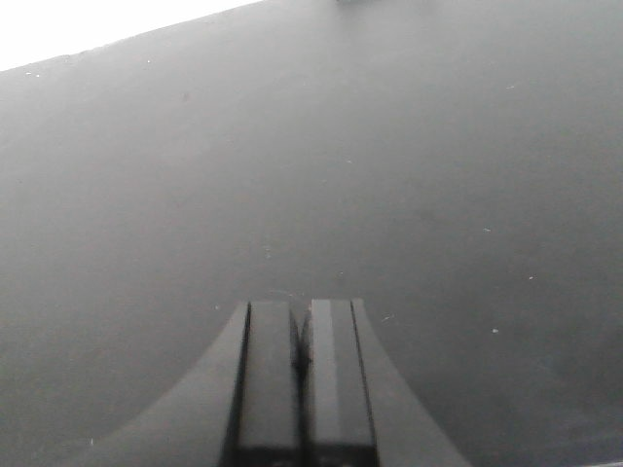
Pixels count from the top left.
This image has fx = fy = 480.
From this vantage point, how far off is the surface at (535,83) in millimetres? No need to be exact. Seen from the camera, the surface at (535,83) lies at a depth of 393 mm.
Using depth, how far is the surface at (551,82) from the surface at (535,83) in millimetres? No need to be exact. The real-world distance between the surface at (551,82) and the surface at (535,83) is approximately 11 mm.
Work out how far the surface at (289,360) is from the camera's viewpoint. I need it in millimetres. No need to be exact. The distance between the lens and the surface at (289,360) is 93 mm.
